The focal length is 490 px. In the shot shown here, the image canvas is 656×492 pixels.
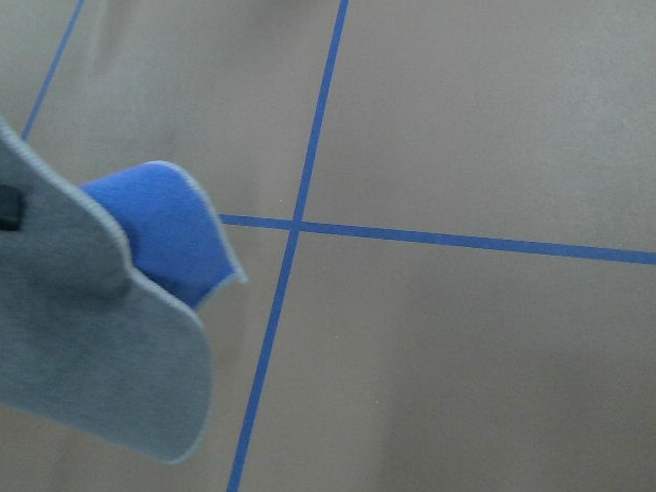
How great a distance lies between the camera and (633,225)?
1.306ft

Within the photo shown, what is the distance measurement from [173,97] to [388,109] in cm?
26.2

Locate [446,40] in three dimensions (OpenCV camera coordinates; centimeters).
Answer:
(12.2, -21.1, 50.4)

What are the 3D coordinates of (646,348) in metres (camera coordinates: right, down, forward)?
(0.240, 0.077, 0.368)

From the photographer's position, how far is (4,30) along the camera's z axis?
71.8 cm

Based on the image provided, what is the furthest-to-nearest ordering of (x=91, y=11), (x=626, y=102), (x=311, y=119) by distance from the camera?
(x=91, y=11)
(x=311, y=119)
(x=626, y=102)

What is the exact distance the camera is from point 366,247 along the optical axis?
0.455 meters

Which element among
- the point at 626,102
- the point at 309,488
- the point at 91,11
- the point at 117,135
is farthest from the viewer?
the point at 91,11

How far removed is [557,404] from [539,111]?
258mm

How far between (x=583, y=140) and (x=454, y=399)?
0.828ft

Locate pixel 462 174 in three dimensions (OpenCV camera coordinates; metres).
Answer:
(0.124, -0.066, 0.452)

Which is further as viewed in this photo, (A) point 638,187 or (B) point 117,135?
(B) point 117,135

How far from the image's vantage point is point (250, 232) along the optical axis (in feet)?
1.619

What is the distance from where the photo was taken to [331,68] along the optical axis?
0.534 meters

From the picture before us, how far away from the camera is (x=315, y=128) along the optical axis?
51.3cm

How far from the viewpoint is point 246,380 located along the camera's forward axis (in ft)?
1.459

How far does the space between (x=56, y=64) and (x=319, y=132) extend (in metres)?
0.407

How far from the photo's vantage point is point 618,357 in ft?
1.215

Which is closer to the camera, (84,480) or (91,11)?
(84,480)

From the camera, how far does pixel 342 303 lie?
0.443m

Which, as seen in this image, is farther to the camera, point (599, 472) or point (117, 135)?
point (117, 135)

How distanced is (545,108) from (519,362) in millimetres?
233

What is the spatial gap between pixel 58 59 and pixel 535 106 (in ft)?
1.990
